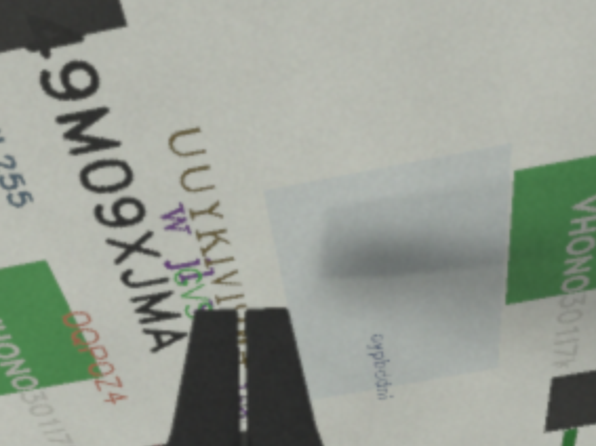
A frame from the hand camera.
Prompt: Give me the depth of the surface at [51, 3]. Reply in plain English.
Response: The z-distance from the camera to the surface at [51, 3] is 95mm.

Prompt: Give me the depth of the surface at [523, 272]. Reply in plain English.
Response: The z-distance from the camera to the surface at [523, 272] is 135mm.

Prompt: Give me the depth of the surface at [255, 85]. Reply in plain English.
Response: The z-distance from the camera to the surface at [255, 85] is 106mm.

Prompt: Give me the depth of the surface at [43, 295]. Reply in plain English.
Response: The z-distance from the camera to the surface at [43, 295] is 125mm.

